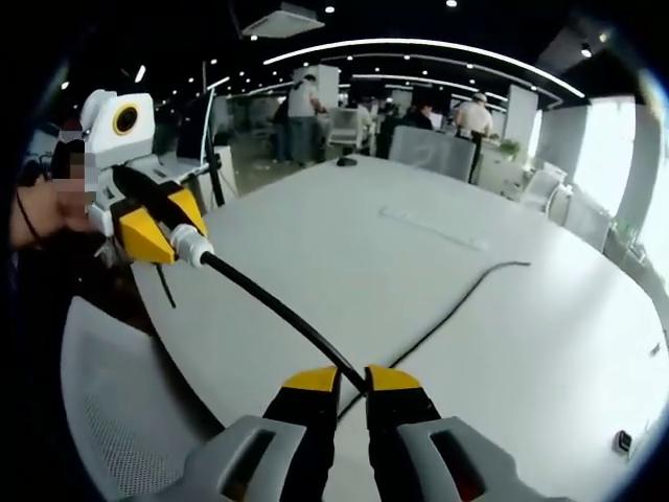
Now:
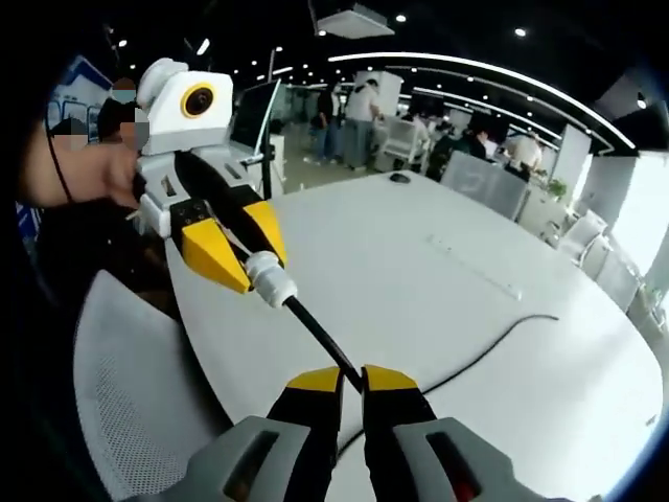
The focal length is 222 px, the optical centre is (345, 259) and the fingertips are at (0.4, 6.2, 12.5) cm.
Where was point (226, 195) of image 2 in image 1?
[154, 190]
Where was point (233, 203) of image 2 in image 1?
[160, 195]
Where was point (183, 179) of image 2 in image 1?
[120, 186]
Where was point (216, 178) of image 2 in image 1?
[146, 179]
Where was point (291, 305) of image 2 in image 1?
[217, 267]
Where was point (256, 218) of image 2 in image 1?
[178, 202]
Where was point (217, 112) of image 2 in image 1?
[143, 126]
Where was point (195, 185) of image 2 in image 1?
[130, 188]
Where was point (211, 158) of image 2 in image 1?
[142, 166]
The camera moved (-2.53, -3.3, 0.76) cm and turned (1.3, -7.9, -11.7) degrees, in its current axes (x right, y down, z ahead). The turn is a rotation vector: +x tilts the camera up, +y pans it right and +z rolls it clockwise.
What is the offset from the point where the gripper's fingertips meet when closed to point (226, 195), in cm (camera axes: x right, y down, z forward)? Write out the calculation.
Match in image 1: (154, 190)
Lens distortion: too large to triangulate
Depth by eye ~ 13.6 cm
Right of the camera ~ -8.4 cm
Down from the camera ~ -4.6 cm
From the fingertips = (right, down, depth) - fingertips = (-8.4, -4.6, 13.6) - (0.4, 6.2, 12.5) = (-8.8, -10.8, 1.1) cm
Between the fingers? no
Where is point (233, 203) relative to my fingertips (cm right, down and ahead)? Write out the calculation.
Match in image 1: (160, 195)
Lens distortion: too large to triangulate
Depth by eye ~ 13.5 cm
Right of the camera ~ -7.7 cm
Down from the camera ~ -3.9 cm
From the fingertips = (right, down, depth) - fingertips = (-7.7, -3.9, 13.5) - (0.4, 6.2, 12.5) = (-8.1, -10.1, 1.0) cm
Between the fingers? no
